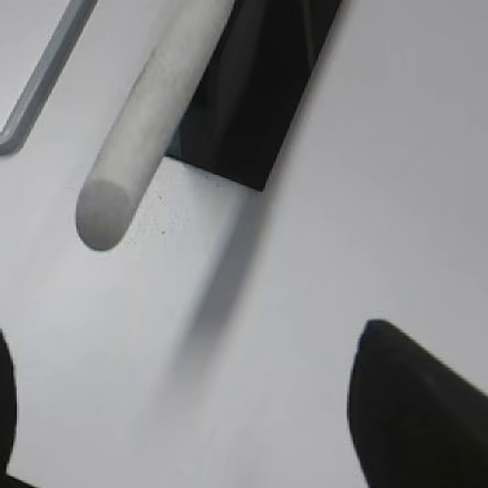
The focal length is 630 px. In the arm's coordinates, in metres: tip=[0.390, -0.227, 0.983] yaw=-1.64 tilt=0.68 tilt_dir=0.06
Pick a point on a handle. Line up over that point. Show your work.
Handle: pixel (157, 93)
Where the gripper would land: (219, 394)
Gap right in the image ≈ -0.013 m
Gap up in the image ≈ 0.091 m
Image right, in the arm's axes = (cos(yaw), sin(yaw)) = (cos(-1.64), sin(-1.64)) = (-0.069, -0.998)
Image up, in the arm's axes = (-sin(yaw), cos(yaw)) = (0.998, -0.069)
Move = gap right × image right + gap up × image up = -0.013 × (-0.069, -0.998) + 0.091 × (0.998, -0.069) = (0.092, 0.007) m
Target = tip + move = (0.390, -0.227) + (0.092, 0.007) = (0.482, -0.220) m
Length of the move = √(0.092² + 0.007²) = 0.092 m
Already lined up (within 0.02 m)? 0.092 ≥ 0.02, so no
